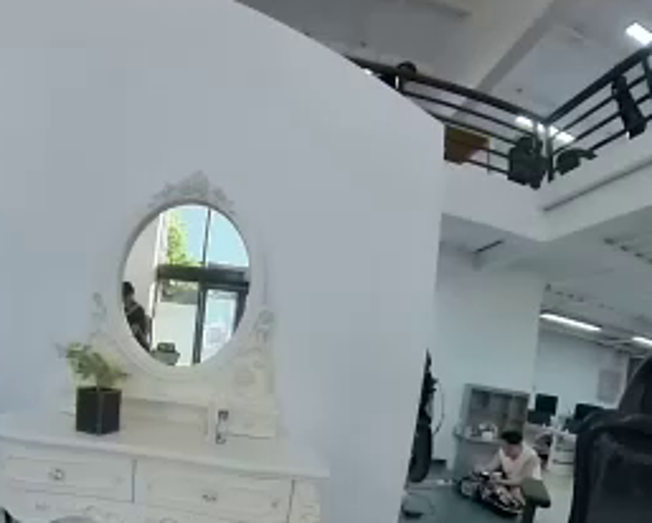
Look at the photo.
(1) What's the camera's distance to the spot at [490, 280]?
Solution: roughly 431.1 centimeters
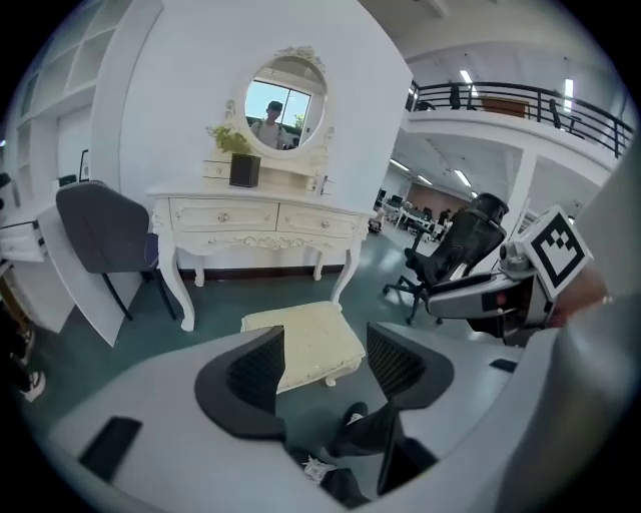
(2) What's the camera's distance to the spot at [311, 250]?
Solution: roughly 128.0 centimeters
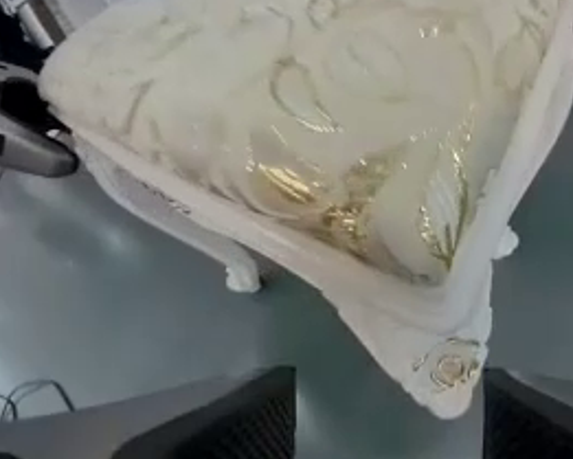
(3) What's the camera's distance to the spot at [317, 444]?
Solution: roughly 40.3 centimeters
